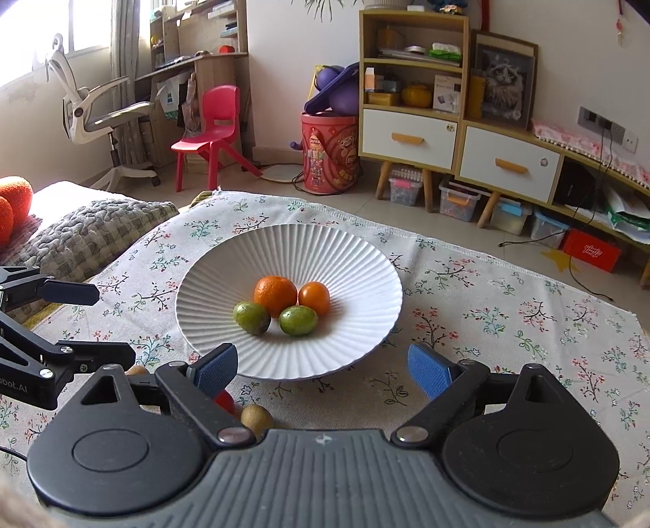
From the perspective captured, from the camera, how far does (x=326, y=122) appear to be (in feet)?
3.64

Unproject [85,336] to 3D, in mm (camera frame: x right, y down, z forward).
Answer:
(-267, 69, 259)

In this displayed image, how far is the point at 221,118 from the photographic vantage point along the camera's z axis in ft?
4.29

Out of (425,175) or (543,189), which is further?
(425,175)

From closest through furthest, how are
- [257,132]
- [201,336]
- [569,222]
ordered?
[201,336], [569,222], [257,132]

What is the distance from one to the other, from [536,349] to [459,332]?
94 millimetres

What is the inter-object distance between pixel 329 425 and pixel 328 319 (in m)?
0.10

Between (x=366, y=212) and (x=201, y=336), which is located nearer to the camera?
(x=201, y=336)

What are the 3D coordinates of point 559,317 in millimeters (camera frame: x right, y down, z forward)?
(289, 51, 284)

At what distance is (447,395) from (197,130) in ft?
5.72

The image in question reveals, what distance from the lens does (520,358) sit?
245mm

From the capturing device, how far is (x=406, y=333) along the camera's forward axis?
277 mm

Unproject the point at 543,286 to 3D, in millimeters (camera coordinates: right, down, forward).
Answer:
(297, 14, 327)

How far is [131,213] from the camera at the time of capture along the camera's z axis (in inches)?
16.90

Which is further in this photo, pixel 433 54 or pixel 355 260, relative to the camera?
pixel 433 54

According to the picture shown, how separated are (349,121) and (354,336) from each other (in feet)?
3.61

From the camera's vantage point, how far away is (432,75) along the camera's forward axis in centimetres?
94.0

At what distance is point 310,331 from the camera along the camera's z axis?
10.21 inches

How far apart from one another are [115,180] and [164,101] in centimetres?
60.7

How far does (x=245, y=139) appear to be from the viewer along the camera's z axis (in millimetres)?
1662

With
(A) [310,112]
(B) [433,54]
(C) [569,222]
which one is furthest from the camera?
(A) [310,112]

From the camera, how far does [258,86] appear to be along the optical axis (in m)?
1.42

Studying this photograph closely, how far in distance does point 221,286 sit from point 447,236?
3.086 feet
